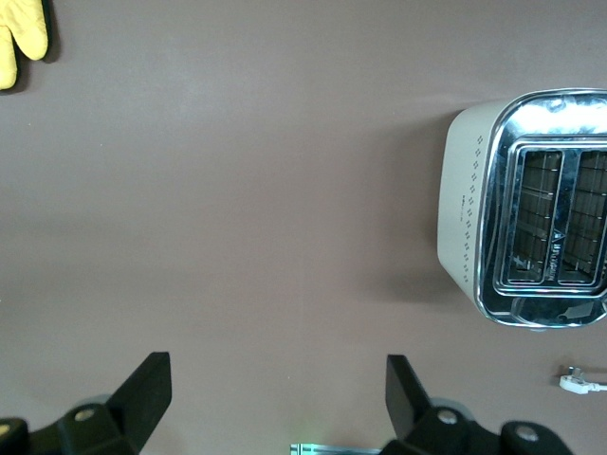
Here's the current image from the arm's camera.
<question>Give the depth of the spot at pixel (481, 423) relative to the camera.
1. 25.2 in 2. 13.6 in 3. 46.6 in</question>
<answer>1</answer>
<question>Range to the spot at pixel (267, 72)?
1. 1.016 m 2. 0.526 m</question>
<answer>2</answer>
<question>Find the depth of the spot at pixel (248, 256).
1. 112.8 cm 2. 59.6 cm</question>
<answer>2</answer>
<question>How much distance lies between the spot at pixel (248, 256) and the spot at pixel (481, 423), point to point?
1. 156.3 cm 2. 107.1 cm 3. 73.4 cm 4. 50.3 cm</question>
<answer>4</answer>
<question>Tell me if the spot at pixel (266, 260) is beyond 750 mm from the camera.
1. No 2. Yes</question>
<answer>1</answer>
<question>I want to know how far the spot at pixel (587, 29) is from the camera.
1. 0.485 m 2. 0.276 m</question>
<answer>1</answer>
